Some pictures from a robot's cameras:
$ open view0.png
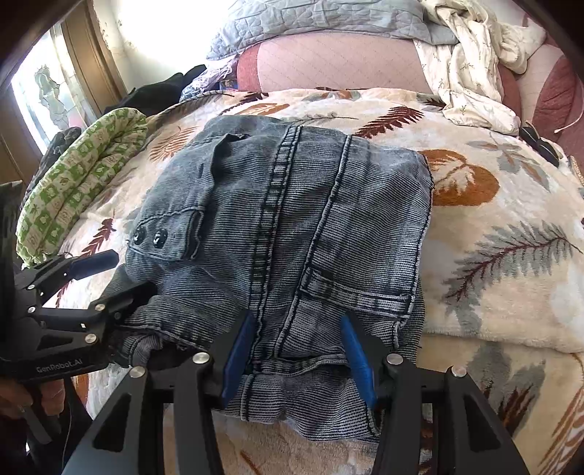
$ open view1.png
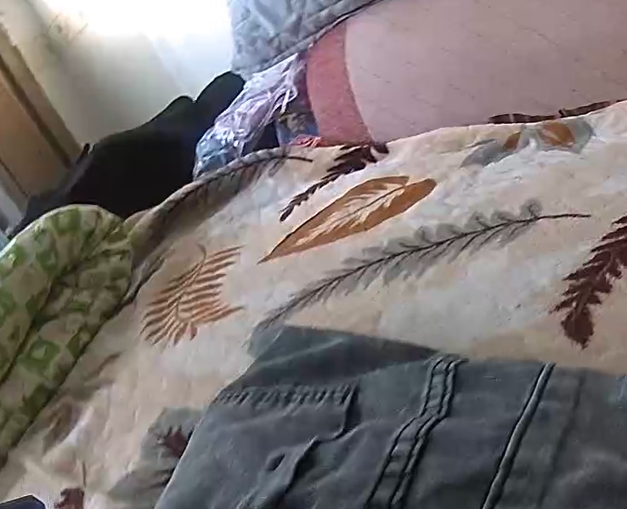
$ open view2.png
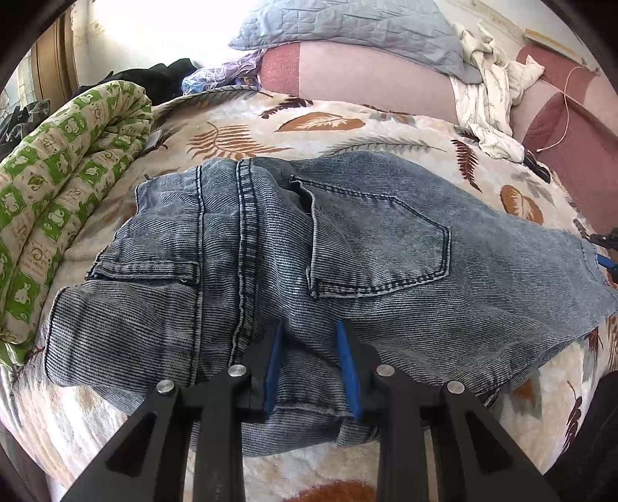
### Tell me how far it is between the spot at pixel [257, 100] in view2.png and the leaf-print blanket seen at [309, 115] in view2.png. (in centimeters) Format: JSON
{"value_cm": 14}

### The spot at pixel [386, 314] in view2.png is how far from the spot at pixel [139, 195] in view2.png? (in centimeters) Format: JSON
{"value_cm": 21}

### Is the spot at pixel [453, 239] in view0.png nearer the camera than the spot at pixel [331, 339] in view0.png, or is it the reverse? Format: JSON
{"value": "spot at pixel [331, 339] in view0.png"}

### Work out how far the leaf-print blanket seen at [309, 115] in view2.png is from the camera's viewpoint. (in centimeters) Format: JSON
{"value_cm": 40}

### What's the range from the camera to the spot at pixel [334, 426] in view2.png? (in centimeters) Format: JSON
{"value_cm": 9}

